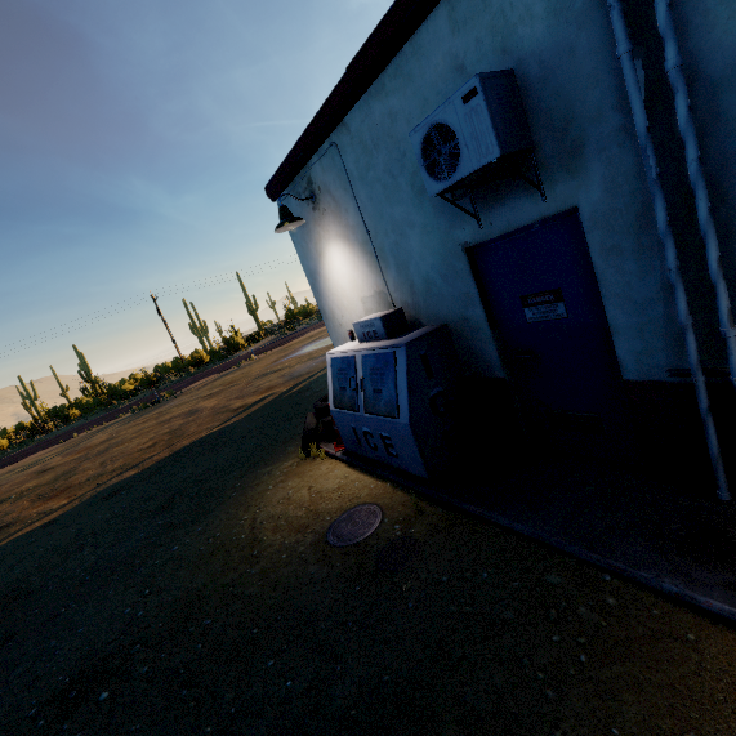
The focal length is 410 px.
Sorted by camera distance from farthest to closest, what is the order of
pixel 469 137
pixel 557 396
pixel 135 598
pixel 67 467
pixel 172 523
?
1. pixel 67 467
2. pixel 172 523
3. pixel 135 598
4. pixel 557 396
5. pixel 469 137

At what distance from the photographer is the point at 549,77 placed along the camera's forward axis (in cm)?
279

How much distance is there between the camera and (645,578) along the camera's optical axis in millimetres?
2532

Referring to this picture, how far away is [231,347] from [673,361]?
131 feet

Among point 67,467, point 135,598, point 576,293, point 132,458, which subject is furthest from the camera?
point 67,467

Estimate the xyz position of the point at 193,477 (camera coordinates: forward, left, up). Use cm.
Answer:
(867, 371, -234)

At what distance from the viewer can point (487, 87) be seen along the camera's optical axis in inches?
110

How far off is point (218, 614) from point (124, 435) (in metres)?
17.3

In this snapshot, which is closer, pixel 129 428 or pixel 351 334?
pixel 351 334

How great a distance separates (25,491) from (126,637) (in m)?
14.5

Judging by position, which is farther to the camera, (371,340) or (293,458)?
(293,458)

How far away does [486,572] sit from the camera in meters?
3.12

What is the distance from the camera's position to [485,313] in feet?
13.5

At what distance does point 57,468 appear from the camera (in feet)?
54.4

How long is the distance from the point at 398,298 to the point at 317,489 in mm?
2775

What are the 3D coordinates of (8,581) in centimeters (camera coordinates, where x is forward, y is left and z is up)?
(702, 628, -374)

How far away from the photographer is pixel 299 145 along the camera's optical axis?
5.39m

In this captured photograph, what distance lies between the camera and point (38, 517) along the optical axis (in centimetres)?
1065

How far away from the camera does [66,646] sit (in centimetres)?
452

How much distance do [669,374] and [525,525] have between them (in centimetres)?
153

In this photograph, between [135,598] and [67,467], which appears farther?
[67,467]

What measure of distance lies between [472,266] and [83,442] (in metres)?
23.3

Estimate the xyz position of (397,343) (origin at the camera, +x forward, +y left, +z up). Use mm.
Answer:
(4479, -313, 261)
